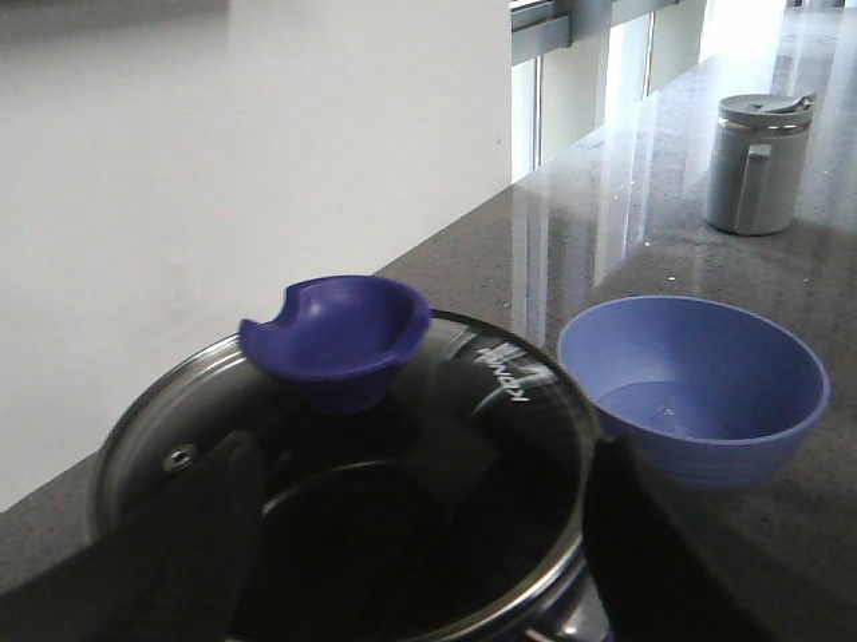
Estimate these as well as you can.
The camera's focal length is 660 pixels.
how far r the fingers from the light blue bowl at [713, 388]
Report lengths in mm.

377

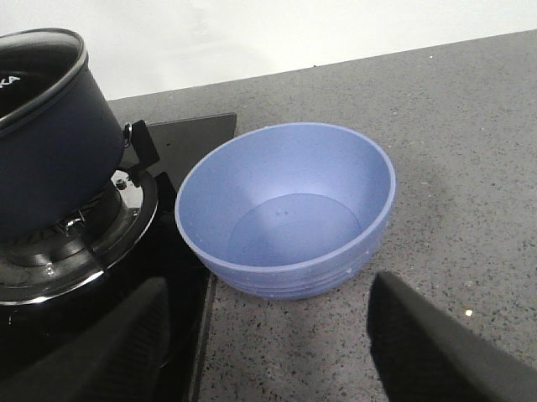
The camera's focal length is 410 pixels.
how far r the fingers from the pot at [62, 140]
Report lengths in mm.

226

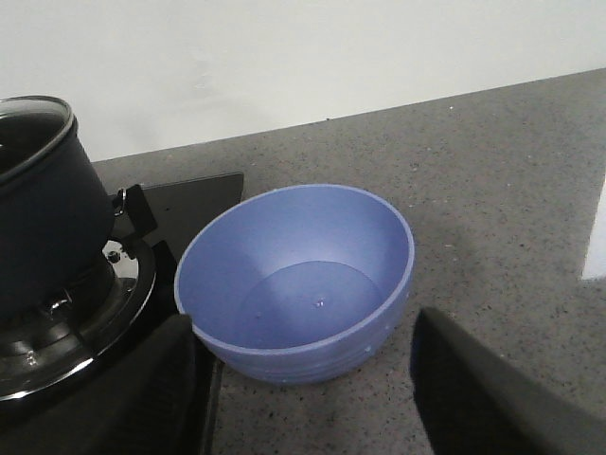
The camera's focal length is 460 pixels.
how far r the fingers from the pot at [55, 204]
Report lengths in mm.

236

